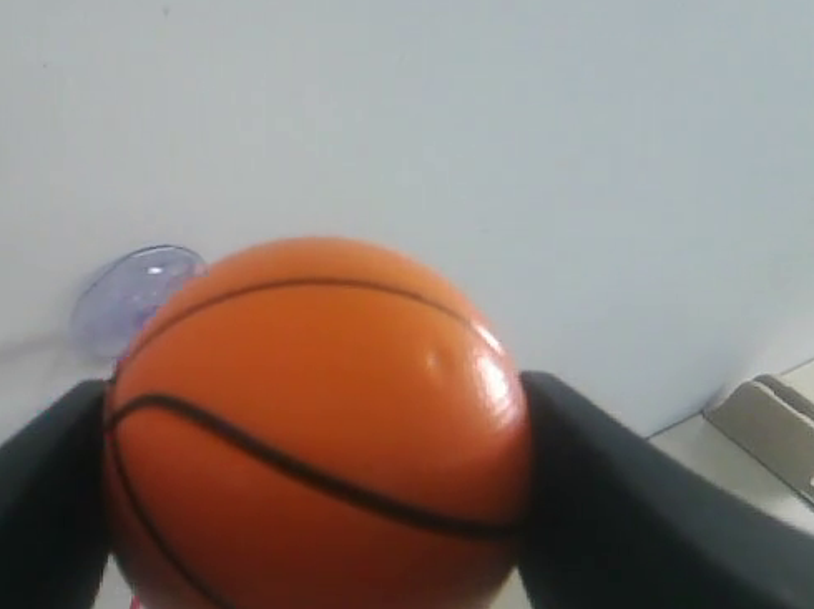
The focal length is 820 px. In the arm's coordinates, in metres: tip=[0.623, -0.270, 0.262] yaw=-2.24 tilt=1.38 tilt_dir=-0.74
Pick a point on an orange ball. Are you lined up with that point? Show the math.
Orange ball: pixel (316, 457)
Going straight down, the gripper lands at: (323, 471)
Error right in the picture: about -0.008 m
Error up in the picture: about -0.016 m
Picture right, in the arm's axes = (cos(yaw), sin(yaw)) = (cos(-2.24), sin(-2.24)) = (-0.620, -0.784)
Picture up, in the arm's axes = (-sin(yaw), cos(yaw)) = (0.784, -0.620)
Move = error right * picture right + error up * picture up = -0.008 * (-0.620, -0.784) + (-0.016) * (0.784, -0.620) = (-0.008, 0.016) m
New position = tip + move = (0.623, -0.270) + (-0.008, 0.016) = (0.615, -0.254) m
Length of the move = sqrt((-0.008)^2 + 0.016^2) = 0.018 m
Lined up (within 0.02 m)? 0.018 < 0.02, so yes
